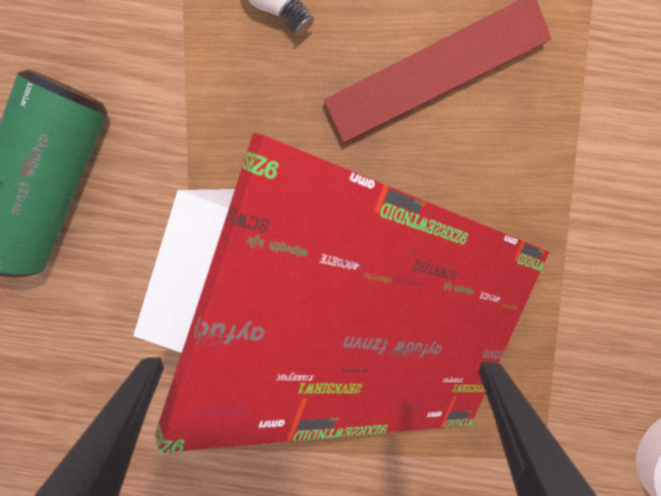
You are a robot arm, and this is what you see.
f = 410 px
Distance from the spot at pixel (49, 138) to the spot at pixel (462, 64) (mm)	274
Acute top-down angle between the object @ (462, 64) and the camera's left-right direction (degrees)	26
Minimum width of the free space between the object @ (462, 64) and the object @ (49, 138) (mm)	151
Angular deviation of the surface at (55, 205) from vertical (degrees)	15
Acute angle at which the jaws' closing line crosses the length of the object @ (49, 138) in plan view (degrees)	64
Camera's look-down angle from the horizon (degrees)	81
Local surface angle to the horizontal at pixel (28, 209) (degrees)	43
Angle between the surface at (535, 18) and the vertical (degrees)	90
